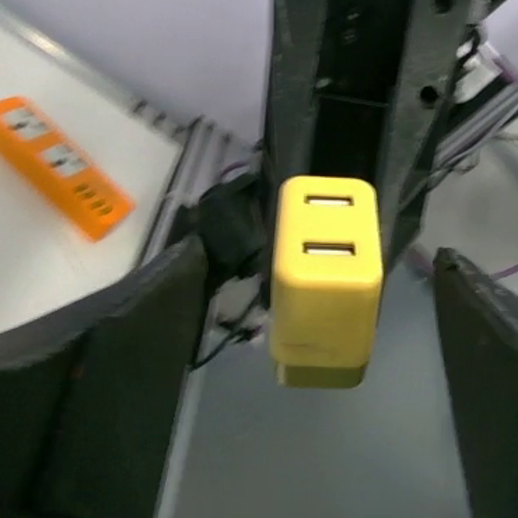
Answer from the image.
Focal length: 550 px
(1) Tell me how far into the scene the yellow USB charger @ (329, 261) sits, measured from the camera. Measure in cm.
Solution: Its depth is about 13 cm.
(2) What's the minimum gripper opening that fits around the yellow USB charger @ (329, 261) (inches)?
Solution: Just about 1 in.
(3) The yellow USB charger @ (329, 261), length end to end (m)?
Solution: Best guess, 0.05 m.
